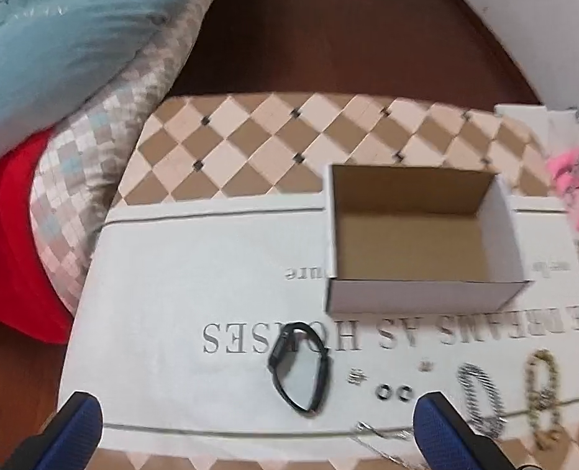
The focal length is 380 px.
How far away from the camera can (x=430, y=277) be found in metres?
0.360

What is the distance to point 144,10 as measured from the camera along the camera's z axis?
1.733ft

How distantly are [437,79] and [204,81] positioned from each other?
0.853m

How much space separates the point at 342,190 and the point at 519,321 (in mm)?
226

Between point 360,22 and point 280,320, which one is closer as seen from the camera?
point 280,320

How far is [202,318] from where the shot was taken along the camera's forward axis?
34.7cm

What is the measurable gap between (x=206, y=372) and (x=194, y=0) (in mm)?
844

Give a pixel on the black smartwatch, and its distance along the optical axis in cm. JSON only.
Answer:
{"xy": [298, 374], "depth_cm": 31.7}

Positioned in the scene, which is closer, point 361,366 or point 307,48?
point 361,366

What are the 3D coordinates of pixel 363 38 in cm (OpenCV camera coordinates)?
(31.7, -82.5, 142.8)

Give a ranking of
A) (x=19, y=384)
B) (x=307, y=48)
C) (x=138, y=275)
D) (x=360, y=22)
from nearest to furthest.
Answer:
(x=138, y=275) → (x=19, y=384) → (x=307, y=48) → (x=360, y=22)

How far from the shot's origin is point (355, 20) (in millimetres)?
1524

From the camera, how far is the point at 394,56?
4.452 feet

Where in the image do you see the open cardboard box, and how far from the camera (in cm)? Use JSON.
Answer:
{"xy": [417, 241], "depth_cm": 38.2}

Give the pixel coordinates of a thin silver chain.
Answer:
[372,431]

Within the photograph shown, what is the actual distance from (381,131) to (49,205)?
0.430m

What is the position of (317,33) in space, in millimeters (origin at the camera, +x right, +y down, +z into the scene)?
(131, -860, 1459)

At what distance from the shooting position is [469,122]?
48.2 centimetres

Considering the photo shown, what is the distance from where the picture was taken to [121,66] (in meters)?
0.544

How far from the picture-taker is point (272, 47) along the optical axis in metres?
1.403
